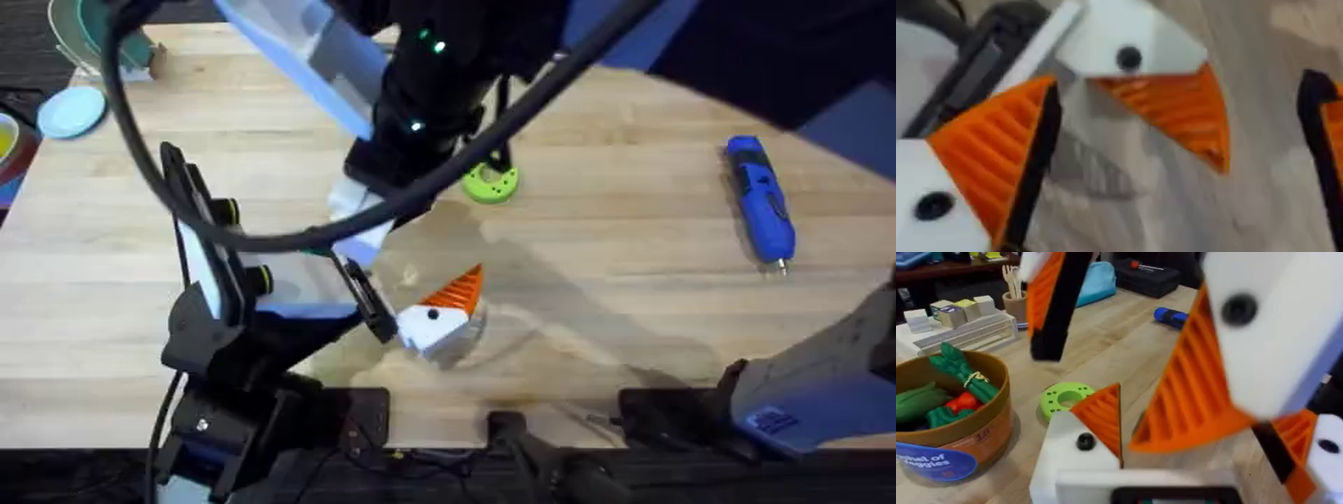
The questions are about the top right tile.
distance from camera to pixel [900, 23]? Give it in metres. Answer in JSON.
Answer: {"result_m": 0.193}
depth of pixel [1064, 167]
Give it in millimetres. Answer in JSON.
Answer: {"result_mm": 424}
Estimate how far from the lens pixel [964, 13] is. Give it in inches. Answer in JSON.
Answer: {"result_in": 15.6}
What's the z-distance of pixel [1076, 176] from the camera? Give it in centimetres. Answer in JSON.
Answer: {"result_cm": 42.5}
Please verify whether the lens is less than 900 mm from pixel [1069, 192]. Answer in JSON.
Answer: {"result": true}
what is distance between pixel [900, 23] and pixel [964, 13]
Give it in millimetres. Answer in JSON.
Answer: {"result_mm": 212}
